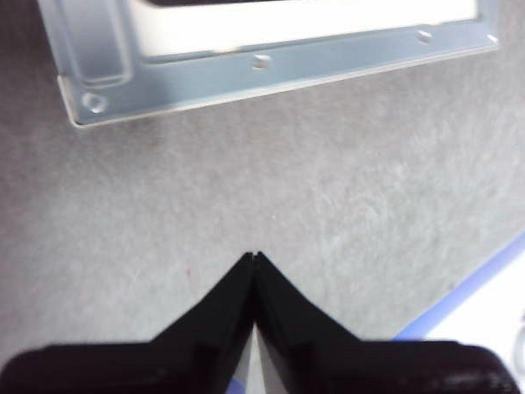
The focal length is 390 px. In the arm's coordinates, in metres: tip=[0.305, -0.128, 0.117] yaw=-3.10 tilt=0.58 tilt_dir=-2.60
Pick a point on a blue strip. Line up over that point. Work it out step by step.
Blue strip: at (417, 329)
Going straight down, the gripper lands at: (158, 225)
Offset right in the image ~ 0.251 m
Offset up in the image ~ -0.129 m
Image right, in the arm's axes = (cos(yaw), sin(yaw)) = (cos(-3.10), sin(-3.10)) = (-0.999, -0.042)
Image up, in the arm's axes = (-sin(yaw), cos(yaw)) = (0.042, -0.999)
Move = offset right * image right + offset up * image up = 0.251 * (-0.999, -0.042) + (-0.129) * (0.042, -0.999) = (-0.256, 0.118) m
Goal = tip + move = (0.305, -0.128) + (-0.256, 0.118) = (0.049, -0.010) m
Length of the move = sqrt((-0.256)**2 + 0.118**2) = 0.282 m
Lined up to begin with (within 0.02 m)? 0.282 >= 0.02, so no
